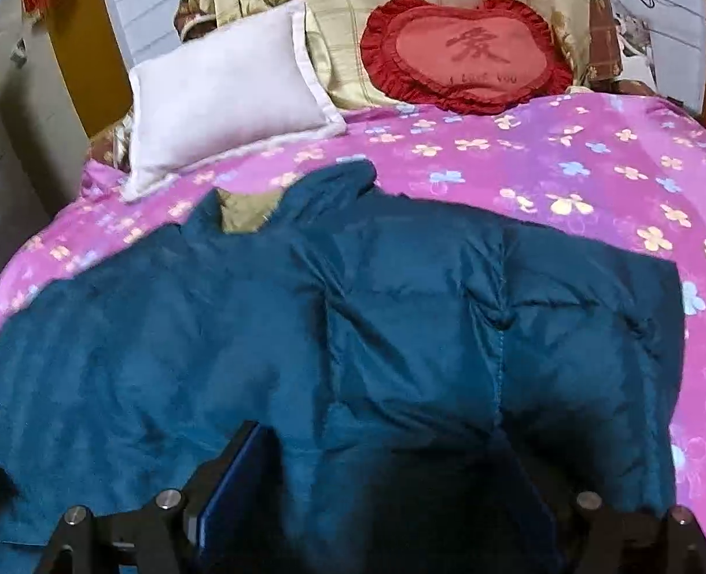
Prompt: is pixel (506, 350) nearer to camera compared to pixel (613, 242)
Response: yes

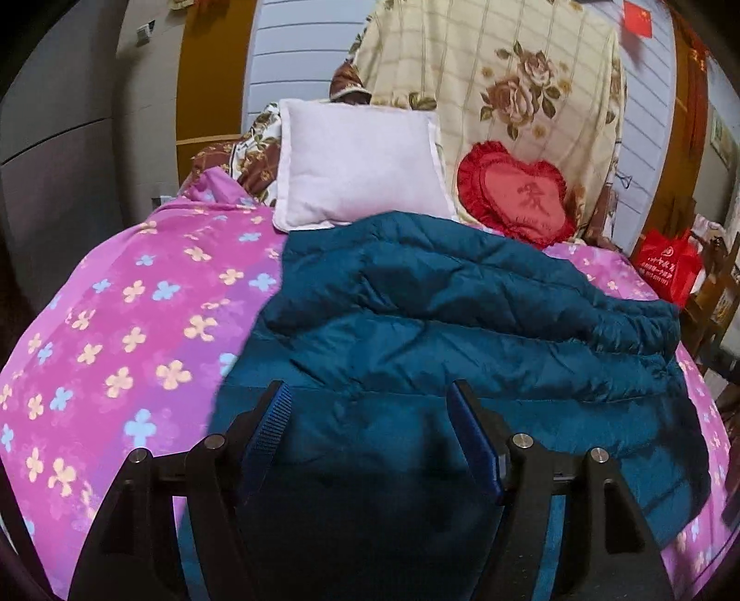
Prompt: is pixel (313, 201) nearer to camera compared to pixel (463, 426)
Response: no

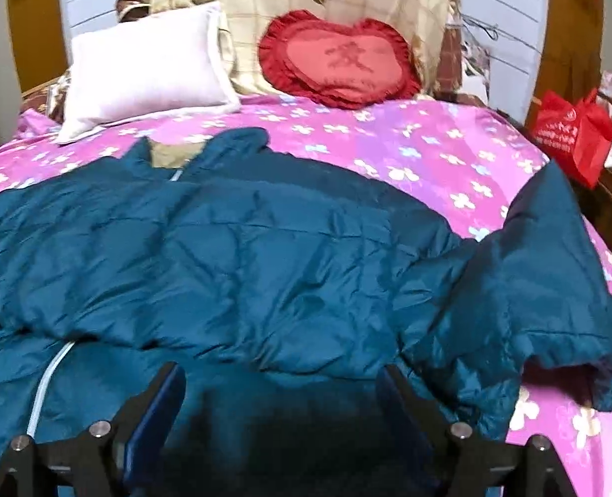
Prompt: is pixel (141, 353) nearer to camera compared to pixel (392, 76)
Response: yes

